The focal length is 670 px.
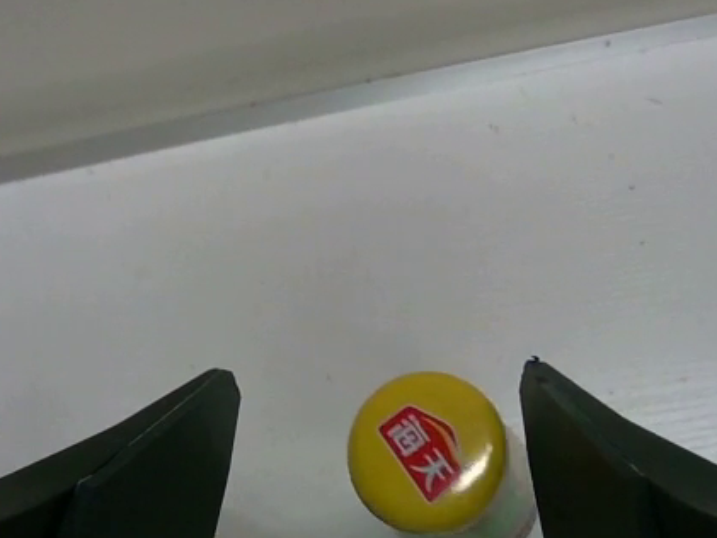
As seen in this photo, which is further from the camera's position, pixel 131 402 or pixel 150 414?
pixel 131 402

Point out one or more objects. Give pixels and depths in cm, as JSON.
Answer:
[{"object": "yellow-capped sauce bottle", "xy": [430, 452], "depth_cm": 13.2}]

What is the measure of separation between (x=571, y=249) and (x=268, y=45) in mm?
216

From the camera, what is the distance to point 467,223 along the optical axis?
0.361m

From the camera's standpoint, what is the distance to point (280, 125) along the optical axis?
415 mm

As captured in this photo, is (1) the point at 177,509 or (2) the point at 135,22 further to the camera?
(2) the point at 135,22

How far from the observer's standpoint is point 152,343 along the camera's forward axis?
0.372 metres

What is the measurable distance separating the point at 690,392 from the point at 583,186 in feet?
0.397

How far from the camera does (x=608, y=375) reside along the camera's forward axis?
313 mm

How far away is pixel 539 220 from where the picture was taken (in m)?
0.354

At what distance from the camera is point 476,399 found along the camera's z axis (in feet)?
0.446

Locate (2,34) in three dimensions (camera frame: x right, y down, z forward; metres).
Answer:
(-0.194, -0.128, 0.380)

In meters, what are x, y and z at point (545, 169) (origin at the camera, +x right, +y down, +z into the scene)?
(0.103, -0.055, 0.365)

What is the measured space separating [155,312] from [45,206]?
0.113 m

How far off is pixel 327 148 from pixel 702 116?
21.1cm

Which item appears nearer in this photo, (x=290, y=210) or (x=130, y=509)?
(x=130, y=509)

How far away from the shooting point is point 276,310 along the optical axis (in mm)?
364

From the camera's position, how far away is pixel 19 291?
0.404 metres
